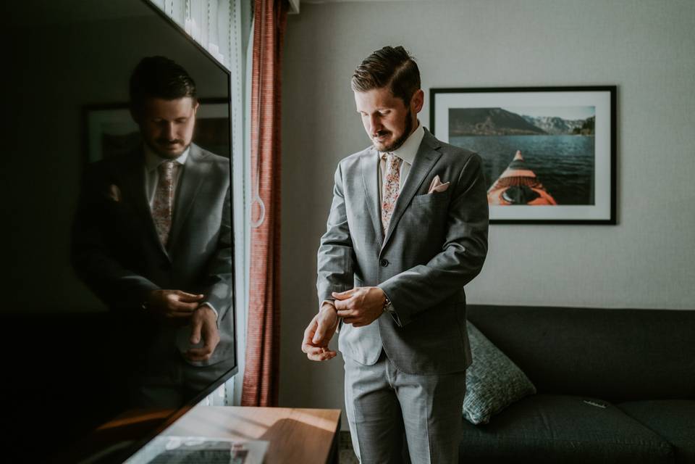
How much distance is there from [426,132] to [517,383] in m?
1.40

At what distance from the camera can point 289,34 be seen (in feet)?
9.37

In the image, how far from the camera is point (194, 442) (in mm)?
1269

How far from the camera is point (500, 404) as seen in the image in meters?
2.08

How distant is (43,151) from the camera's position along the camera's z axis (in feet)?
2.17

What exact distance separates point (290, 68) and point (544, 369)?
84.9 inches

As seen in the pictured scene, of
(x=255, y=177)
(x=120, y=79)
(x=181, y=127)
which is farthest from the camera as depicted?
(x=255, y=177)

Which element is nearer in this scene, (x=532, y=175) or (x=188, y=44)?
(x=188, y=44)

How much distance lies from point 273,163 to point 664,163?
2.13 meters

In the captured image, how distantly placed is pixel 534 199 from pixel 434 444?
6.04 feet

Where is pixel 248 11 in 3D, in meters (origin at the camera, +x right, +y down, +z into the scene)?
(-0.49, -1.08, 2.40)

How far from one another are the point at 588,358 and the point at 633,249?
0.71 metres

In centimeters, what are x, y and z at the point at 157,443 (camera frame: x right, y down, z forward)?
(-50, 55, 128)

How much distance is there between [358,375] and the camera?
1338 millimetres

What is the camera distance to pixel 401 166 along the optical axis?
1.37 metres

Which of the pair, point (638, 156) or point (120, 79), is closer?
point (120, 79)

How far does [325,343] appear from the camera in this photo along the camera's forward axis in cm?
116

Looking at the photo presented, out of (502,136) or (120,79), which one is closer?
(120,79)

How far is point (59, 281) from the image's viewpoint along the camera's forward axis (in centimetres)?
69

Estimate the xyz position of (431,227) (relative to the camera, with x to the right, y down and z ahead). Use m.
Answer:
(0.22, -0.01, 1.30)

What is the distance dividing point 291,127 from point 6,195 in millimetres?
2335

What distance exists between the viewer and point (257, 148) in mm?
2342

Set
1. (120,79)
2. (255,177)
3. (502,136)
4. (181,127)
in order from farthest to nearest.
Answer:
(502,136), (255,177), (181,127), (120,79)
